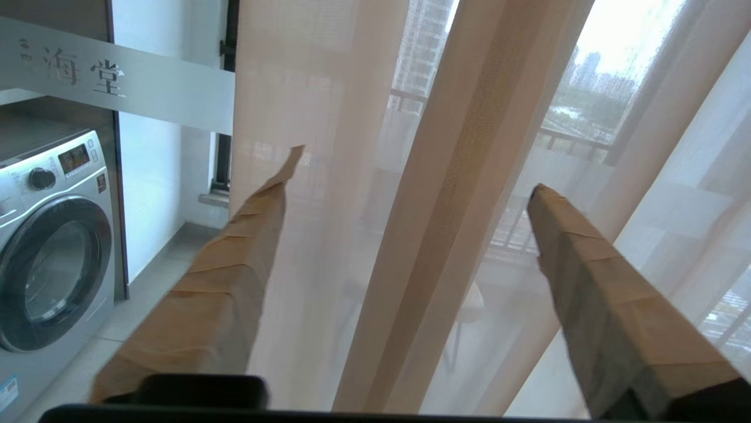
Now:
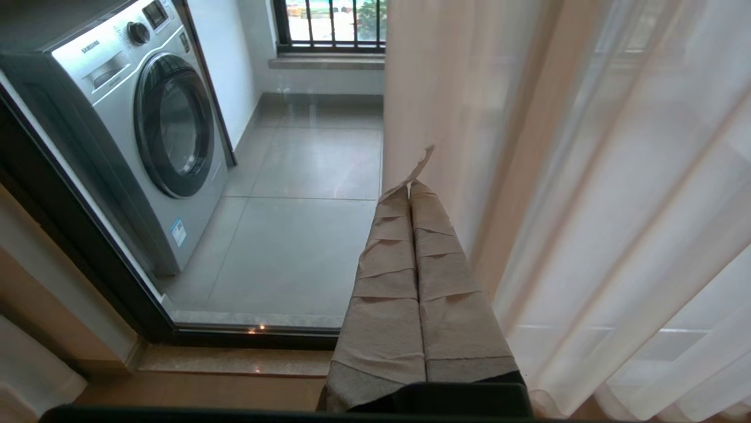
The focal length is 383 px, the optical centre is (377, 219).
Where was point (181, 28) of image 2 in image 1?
[101, 170]
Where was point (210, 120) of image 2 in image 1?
[106, 259]
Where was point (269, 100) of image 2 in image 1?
[189, 231]
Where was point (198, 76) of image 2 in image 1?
[106, 215]
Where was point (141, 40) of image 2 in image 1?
[41, 186]
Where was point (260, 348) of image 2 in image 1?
out of view
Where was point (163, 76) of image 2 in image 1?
[58, 219]
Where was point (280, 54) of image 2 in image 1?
[214, 190]
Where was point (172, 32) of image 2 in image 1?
[88, 174]
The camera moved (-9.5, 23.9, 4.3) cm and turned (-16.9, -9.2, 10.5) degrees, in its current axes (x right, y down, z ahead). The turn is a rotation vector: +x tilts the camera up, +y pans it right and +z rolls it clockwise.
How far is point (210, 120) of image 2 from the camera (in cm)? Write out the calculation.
Same point in image 1: (106, 259)
Lens distortion: small
Without the rotation = (106, 259) rotated by (16.9, 9.2, -10.5) degrees = (191, 186)
Parallax in y = 186 − 120 = 66 px
Pixels from centre = 186 − 219 = -33 px
Depth = (focal length × move down − pixels from centre × move ahead) / parallax = (383 × 23.9 − (-33) × 4.3) / 66 = (9153.7 − (-141.9)) / 66 = 9295.6 / 66 = 140.8 cm
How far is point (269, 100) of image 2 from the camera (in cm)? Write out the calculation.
Same point in image 1: (189, 231)
Lens distortion: small
Without the rotation = (189, 231) rotated by (16.9, 9.2, -10.5) degrees = (252, 147)
Parallax in y = 147 − 100 = 47 px
Pixels from centre = 147 − 219 = -72 px
Depth = (focal length × move down − pixels from centre × move ahead) / parallax = (383 × 23.9 − (-72) × 4.3) / 47 = (9153.7 − (-309.6)) / 47 = 9463.3 / 47 = 201.3 cm
